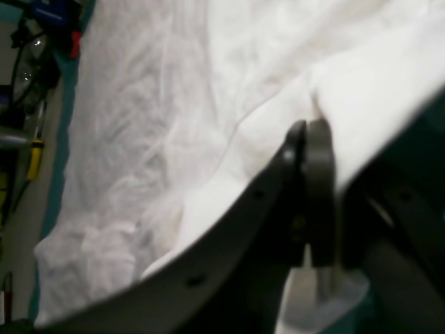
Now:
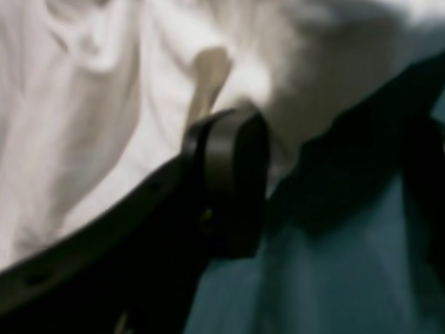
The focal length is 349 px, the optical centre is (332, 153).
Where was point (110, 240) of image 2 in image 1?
on the gripper
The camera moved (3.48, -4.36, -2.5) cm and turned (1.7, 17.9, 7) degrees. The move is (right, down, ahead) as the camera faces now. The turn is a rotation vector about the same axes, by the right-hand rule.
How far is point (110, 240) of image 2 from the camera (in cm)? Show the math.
In image 1: it moves with the camera, so can't triangulate
Depth by eye ≈ 6.2 cm
